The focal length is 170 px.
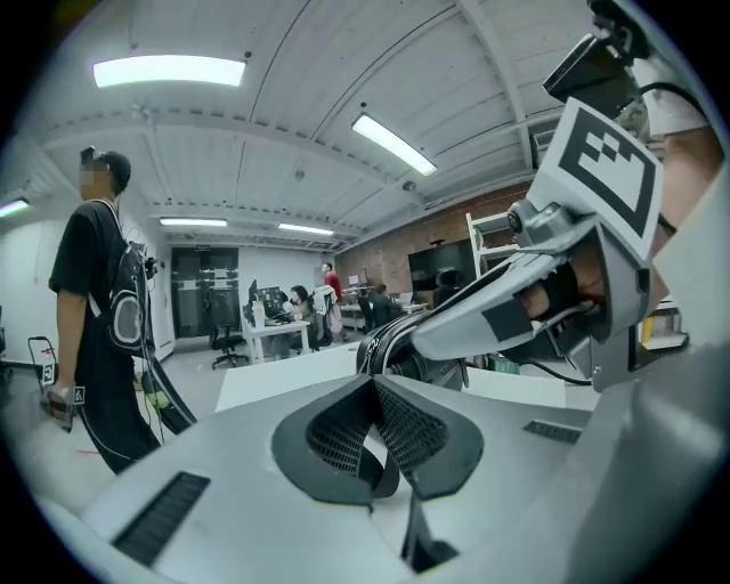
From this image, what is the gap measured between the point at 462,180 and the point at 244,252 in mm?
4823

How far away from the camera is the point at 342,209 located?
3239mm

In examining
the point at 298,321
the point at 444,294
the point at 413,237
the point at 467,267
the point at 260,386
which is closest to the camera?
the point at 260,386

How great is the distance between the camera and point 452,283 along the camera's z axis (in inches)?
55.91

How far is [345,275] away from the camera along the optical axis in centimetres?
510.1

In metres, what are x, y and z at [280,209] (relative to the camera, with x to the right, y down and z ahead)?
(-1.676, -1.666, 2.945)

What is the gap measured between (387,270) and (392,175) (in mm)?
2079

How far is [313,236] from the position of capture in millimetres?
4225

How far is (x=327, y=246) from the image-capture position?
193.21 inches

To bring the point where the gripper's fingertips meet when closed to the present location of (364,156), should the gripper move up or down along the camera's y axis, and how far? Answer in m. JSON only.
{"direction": "up", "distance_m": 1.850}

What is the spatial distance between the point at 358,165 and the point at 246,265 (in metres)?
3.427

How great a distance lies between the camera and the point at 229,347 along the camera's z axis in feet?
7.765

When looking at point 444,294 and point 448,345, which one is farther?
point 444,294

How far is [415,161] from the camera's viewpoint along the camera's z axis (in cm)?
156.9

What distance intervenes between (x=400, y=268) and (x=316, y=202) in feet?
7.095

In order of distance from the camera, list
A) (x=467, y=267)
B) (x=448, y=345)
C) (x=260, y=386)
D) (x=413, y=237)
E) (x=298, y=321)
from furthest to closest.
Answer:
(x=413, y=237), (x=467, y=267), (x=298, y=321), (x=260, y=386), (x=448, y=345)

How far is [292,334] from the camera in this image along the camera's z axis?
6.758 feet

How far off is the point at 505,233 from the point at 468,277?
91.7 cm

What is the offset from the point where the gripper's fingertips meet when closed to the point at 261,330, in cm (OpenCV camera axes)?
(-100.8, 29.2, 137.4)

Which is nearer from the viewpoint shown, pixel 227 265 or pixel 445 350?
pixel 445 350

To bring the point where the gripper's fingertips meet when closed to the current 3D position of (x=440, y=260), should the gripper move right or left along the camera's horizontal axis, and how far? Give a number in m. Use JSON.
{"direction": "right", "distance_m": 1.177}

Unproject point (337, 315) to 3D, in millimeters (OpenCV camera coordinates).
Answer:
(-408, 298, 2391)

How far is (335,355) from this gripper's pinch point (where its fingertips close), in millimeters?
620

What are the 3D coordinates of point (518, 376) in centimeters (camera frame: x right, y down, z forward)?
(35.3, 19.2, 29.6)

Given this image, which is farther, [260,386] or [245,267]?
[245,267]

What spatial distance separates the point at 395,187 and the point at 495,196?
161.4cm

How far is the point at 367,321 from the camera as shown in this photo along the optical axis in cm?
286.2
